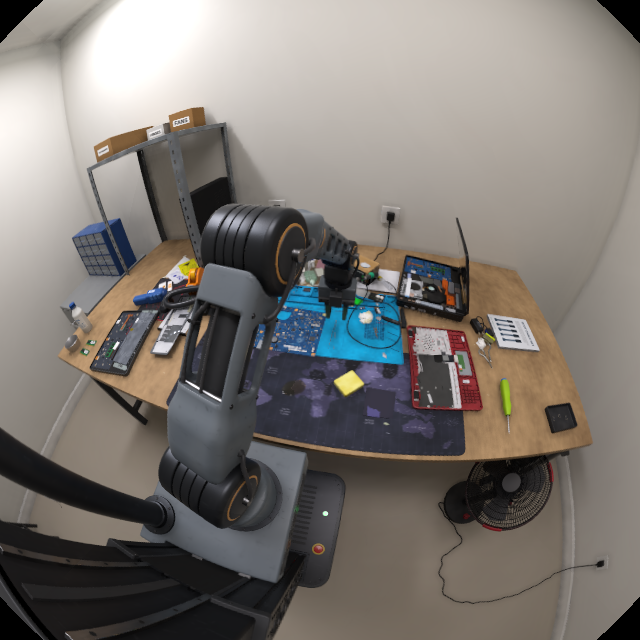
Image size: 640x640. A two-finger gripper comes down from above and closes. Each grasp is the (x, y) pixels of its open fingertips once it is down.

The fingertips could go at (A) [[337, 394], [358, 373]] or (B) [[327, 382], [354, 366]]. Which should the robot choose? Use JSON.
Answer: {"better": "A", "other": "slips"}

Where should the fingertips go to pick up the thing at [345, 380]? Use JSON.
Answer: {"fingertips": [[334, 391], [361, 375]]}

